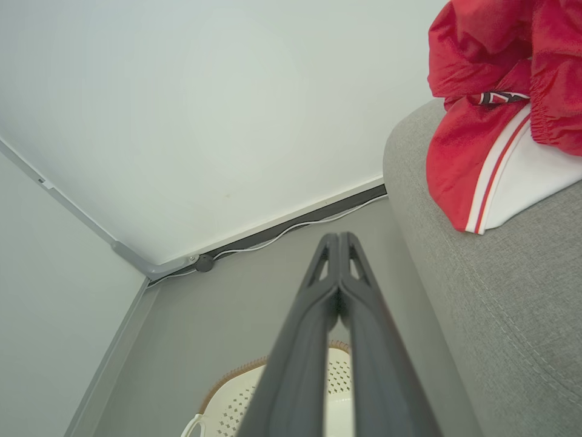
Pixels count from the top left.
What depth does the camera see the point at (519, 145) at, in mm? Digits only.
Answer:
237
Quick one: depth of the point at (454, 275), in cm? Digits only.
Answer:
25.8
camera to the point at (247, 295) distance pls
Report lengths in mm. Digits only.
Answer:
864
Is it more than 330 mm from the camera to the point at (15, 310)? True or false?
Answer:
True.
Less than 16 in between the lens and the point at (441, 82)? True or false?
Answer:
True.
